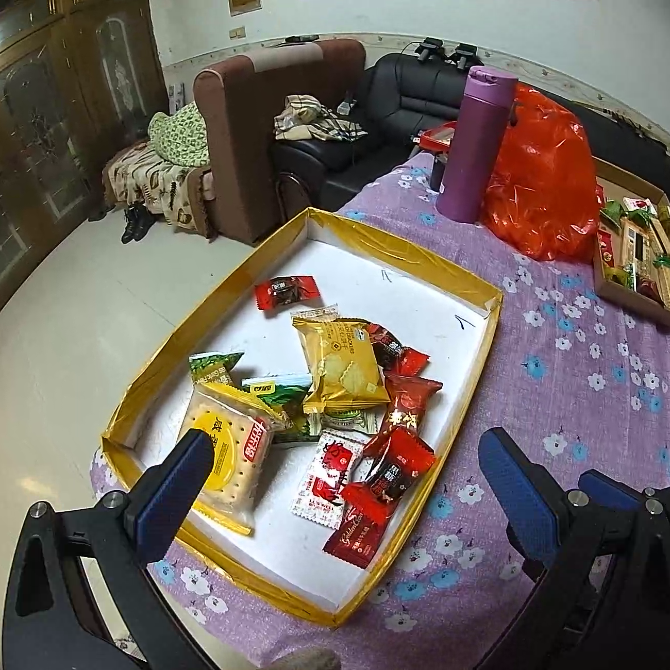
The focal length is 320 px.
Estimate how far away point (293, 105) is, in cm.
103.4
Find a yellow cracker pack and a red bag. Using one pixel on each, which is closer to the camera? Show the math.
Yellow cracker pack: pixel (339, 352), depth: about 23.0 cm
Red bag: pixel (539, 205), depth: about 33.4 cm
Compare the depths: 23.0 < 33.4
Closer: yellow cracker pack
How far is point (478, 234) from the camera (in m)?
0.37
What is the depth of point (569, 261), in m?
0.35
